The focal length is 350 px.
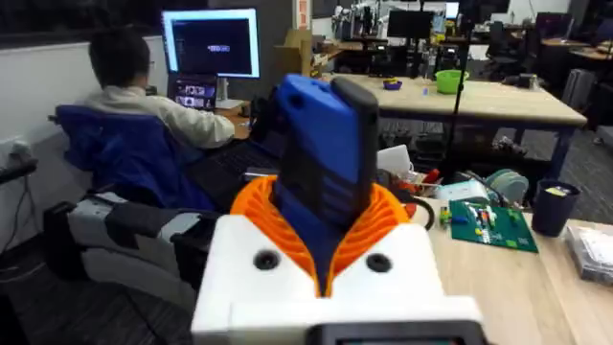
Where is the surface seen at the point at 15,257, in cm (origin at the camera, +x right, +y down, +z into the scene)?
(-158.1, 48.3, 187.5)

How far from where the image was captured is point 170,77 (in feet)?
6.177

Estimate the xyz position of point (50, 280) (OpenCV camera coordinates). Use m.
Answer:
(-1.359, 0.591, 1.826)

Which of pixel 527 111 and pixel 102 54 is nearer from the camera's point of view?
pixel 102 54

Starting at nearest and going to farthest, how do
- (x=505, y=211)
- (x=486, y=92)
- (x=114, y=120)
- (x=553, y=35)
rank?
(x=505, y=211) < (x=114, y=120) < (x=486, y=92) < (x=553, y=35)

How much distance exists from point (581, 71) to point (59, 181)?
573.3 cm

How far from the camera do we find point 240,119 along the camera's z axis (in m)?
1.784

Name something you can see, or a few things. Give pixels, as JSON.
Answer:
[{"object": "screwdriver", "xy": [324, 187]}]

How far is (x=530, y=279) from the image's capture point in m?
0.627

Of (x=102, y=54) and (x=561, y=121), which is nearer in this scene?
(x=102, y=54)

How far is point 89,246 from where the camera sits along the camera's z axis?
46.7 centimetres

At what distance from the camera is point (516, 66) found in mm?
5516

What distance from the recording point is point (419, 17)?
5.059m

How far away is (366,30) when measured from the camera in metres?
4.110

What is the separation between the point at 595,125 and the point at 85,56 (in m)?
5.277

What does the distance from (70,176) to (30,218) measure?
1.063 feet

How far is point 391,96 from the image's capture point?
7.654ft

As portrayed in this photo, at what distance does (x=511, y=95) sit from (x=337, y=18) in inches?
127.37
